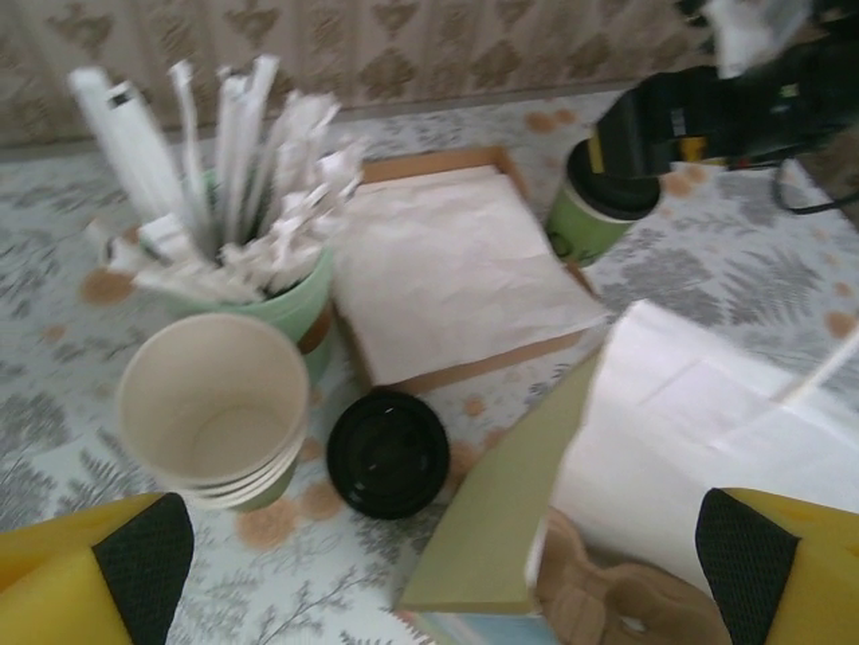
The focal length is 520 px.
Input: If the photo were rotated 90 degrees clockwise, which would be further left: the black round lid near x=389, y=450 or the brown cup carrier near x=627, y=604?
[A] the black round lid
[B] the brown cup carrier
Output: B
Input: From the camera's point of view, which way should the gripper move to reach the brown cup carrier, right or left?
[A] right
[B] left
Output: A
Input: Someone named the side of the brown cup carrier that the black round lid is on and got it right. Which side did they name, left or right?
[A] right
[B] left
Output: B
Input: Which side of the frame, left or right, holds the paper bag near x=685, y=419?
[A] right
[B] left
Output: A
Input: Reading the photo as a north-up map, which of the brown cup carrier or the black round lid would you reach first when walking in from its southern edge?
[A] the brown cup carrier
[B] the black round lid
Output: A
